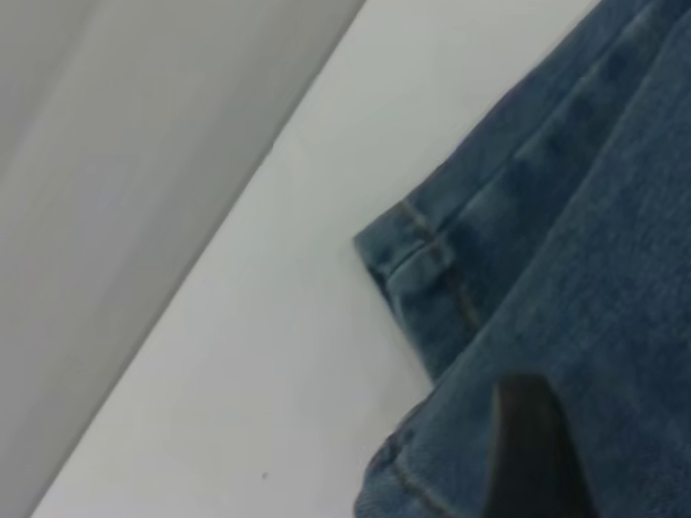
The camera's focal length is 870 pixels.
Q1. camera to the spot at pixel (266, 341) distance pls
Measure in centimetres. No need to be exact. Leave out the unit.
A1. 27

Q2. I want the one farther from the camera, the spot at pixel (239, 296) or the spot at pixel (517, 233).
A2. spot at pixel (239, 296)

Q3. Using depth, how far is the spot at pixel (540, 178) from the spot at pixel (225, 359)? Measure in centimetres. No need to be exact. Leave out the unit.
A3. 12

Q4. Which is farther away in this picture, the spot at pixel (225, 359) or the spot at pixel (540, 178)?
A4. spot at pixel (225, 359)

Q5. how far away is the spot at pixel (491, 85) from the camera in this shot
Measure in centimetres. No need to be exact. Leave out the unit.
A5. 25

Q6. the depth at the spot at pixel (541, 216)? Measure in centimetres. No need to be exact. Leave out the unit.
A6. 22

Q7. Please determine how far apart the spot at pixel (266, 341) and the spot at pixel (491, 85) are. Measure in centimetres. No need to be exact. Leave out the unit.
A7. 10

